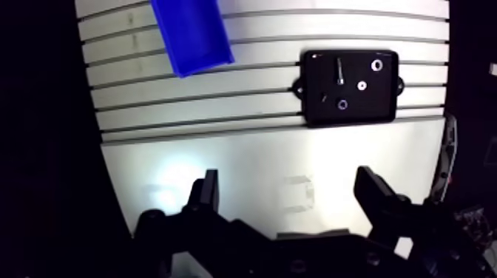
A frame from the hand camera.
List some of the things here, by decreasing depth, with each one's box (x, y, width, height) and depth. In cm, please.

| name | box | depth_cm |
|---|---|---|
| metal bolt | [337, 99, 11, 12] | 53.7 |
| silver washer | [371, 59, 12, 13] | 50.5 |
| blue plastic bin | [152, 0, 82, 78] | 49.6 |

